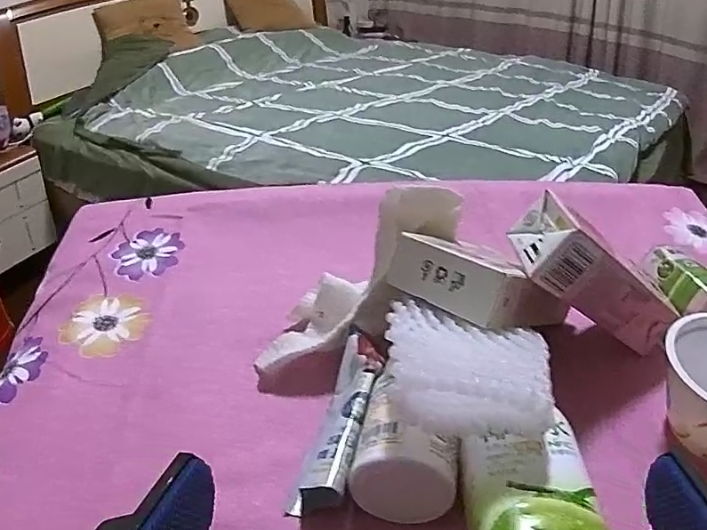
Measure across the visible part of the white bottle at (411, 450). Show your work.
True span ~ 4.3 cm
Endpoints: (359, 436), (457, 463)
Span in pixels = sqrt((457 - 359)**2 + (463 - 436)**2) = 102 px
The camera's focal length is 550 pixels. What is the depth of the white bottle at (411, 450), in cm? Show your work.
Depth = focal length * true span / span in pixels = 550 * 4.3 / 102 = 23.2 cm
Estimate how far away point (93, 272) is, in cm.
39.2
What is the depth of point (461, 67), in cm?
207.1
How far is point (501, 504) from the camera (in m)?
0.192
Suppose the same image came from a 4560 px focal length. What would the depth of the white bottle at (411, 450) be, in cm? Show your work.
Depth = focal length * true span / span in pixels = 4560 * 4.3 / 102 = 192.2 cm
